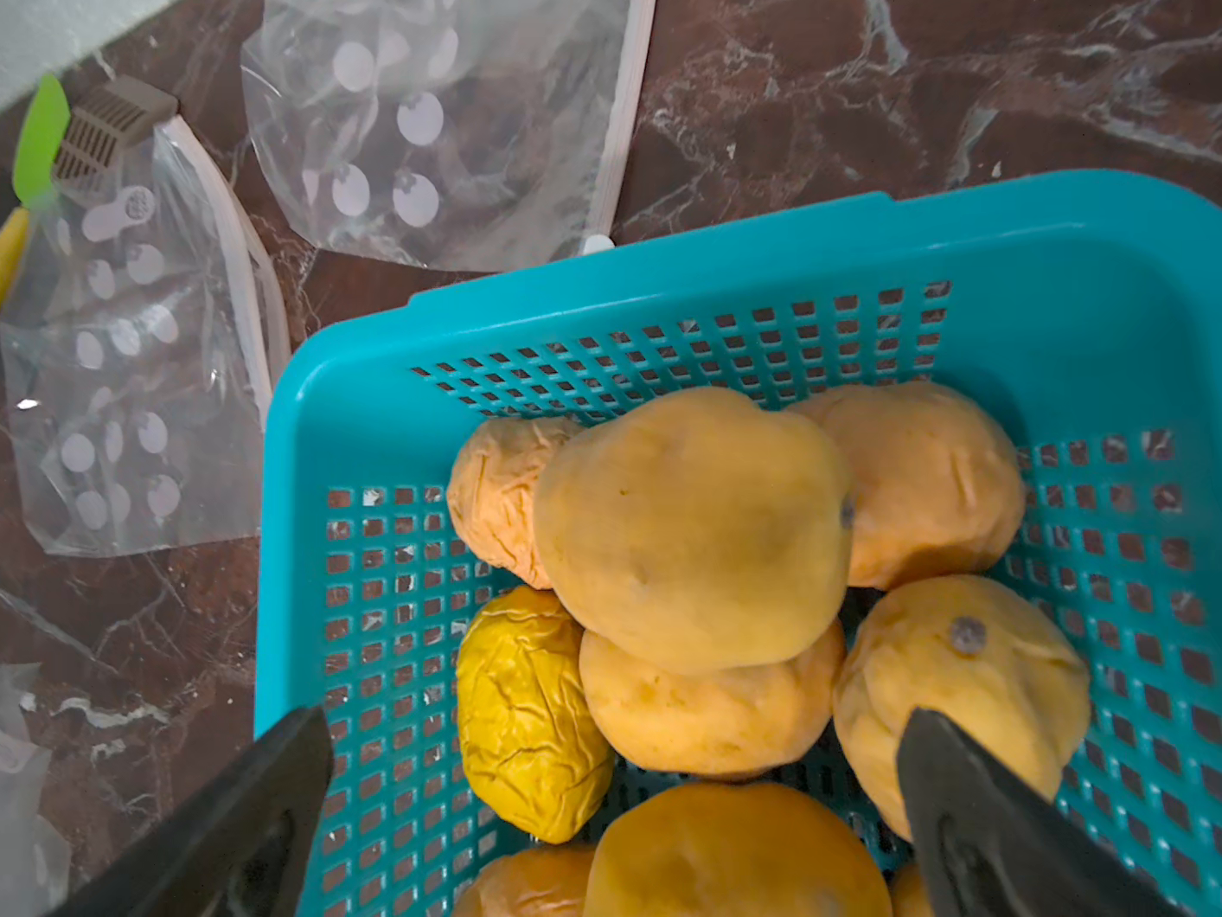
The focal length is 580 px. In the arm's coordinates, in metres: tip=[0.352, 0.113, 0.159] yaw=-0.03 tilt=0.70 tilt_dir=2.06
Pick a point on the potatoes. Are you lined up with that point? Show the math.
Potatoes: pixel (698, 528)
Where the gripper would land if lowered vertically: (693, 654)
Offset right in the image ~ 0.003 m
Offset up in the image ~ 0.028 m
Image right, in the arm's axes = (cos(yaw), sin(yaw)) = (cos(-0.03), sin(-0.03)) = (1.000, -0.030)
Image up, in the arm's axes = (-sin(yaw), cos(yaw)) = (0.030, 1.000)
Move = offset right * image right + offset up * image up = 0.003 * (1.000, -0.030) + 0.028 * (0.030, 1.000) = (0.004, 0.028) m
New position = tip + move = (0.352, 0.113) + (0.004, 0.028) = (0.356, 0.141) m
Length of the move = sqrt(0.004**2 + 0.028**2) = 0.028 m
Lined up (within 0.02 m)? 0.028 >= 0.02, so no
